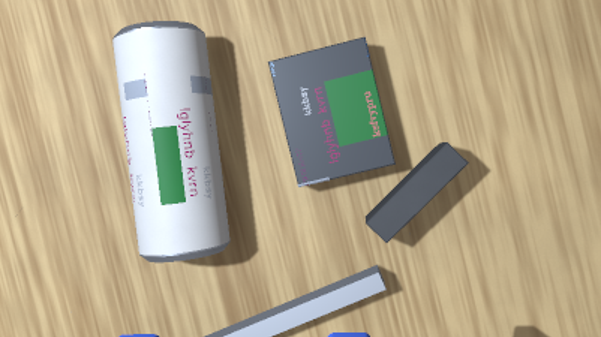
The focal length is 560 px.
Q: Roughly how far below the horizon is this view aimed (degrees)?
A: 84°.
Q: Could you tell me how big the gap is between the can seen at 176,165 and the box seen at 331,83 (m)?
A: 0.035m.
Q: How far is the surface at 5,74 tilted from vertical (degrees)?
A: 90°.
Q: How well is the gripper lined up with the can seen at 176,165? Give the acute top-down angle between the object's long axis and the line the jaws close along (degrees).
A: 84°.
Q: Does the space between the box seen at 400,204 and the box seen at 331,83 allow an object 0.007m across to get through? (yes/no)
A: Yes.
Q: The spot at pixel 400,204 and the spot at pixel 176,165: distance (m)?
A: 0.127m.
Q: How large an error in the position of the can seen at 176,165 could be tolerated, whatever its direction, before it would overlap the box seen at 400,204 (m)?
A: 0.082m.
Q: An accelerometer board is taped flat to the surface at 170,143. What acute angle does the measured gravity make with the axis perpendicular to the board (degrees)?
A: 15°.
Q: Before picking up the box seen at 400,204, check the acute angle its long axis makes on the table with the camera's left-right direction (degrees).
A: 45°.
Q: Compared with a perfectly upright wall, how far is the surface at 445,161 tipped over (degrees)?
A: 89°.
